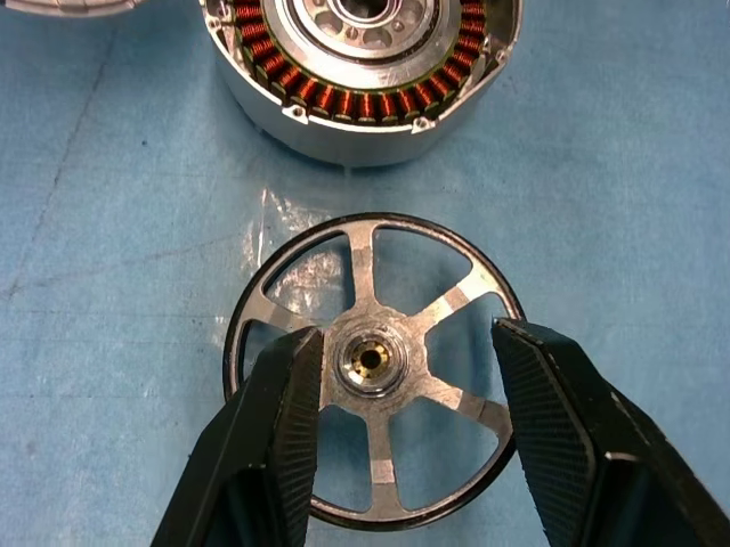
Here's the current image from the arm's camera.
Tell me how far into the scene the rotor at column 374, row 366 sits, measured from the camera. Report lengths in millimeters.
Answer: 111 millimeters.
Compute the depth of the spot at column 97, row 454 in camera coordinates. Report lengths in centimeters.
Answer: 12.0 centimeters.
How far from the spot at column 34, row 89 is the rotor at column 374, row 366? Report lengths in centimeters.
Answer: 13.2 centimeters.
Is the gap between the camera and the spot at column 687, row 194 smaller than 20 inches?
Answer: Yes.
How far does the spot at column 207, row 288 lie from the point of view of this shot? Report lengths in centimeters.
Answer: 12.9 centimeters.
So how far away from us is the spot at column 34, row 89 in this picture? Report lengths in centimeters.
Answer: 13.4 centimeters.
